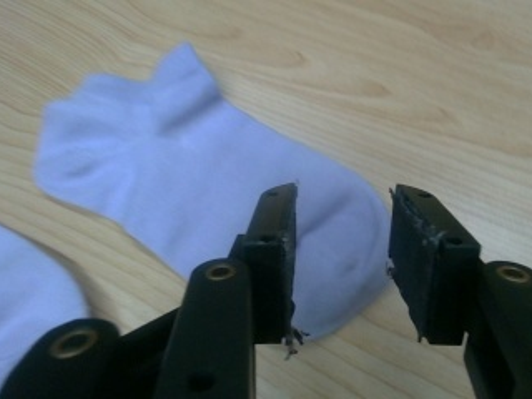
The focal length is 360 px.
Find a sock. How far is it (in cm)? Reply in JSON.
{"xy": [155, 155], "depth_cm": 18.2}
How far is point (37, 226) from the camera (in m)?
0.168
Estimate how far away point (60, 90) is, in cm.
19.5
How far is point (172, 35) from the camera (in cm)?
20.9
